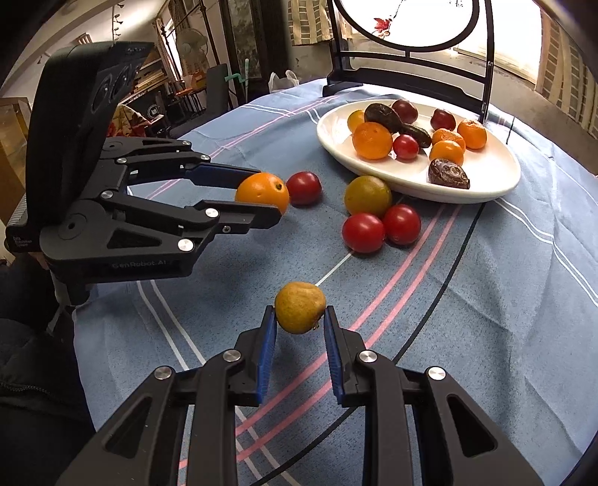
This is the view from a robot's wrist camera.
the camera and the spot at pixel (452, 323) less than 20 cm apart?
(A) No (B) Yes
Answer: (B)
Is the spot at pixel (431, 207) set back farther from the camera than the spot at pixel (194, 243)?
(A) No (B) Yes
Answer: (B)
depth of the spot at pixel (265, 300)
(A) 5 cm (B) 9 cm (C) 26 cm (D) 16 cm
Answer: (D)
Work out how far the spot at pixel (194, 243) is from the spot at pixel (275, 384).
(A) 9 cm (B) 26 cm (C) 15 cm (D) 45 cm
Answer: (A)
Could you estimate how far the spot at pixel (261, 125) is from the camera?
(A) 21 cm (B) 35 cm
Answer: (B)
